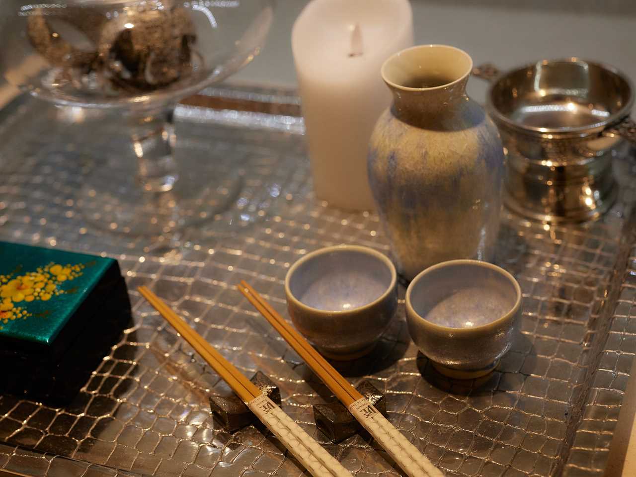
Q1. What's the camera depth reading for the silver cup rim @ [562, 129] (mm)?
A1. Looks like 671 mm.

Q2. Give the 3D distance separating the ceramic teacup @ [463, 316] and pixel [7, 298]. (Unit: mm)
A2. Straight line: 234 mm.

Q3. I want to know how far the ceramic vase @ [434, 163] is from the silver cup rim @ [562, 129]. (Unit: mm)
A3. Estimated: 96 mm.

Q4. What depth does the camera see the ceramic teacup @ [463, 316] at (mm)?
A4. It's about 619 mm away.

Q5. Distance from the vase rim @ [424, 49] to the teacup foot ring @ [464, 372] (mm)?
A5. Around 166 mm, point to point.

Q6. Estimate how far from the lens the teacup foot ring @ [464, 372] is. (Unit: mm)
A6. The depth is 602 mm.

